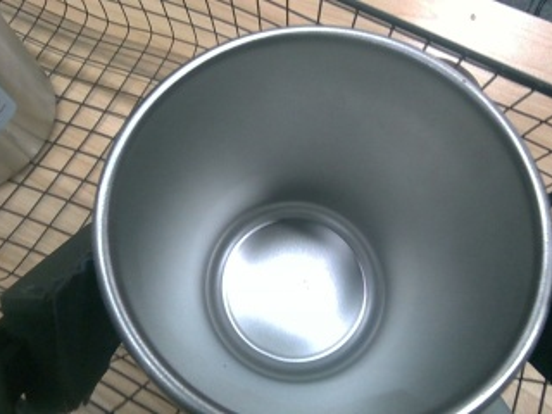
Q: How far do you reckon the steel cup seen at 325,214 is from the spot at 411,250, in cm?
A: around 2.9 cm
Q: How far back from the steel cup seen at 325,214 is the spot at 12,219 along the optical axis, in cm?
A: around 5.7 cm
Q: What is the Euclidean distance between the spot at 523,104 and the spot at 304,204, in cm?
A: around 17.4 cm
Q: In this image, which is closer: the spot at 497,31 or the spot at 326,111?
A: the spot at 326,111
Q: In this image, which is closer: the spot at 523,104 or the spot at 202,263?
A: the spot at 202,263
Q: The spot at 411,250 is how far from the camera, in cm?
A: around 9.5 cm
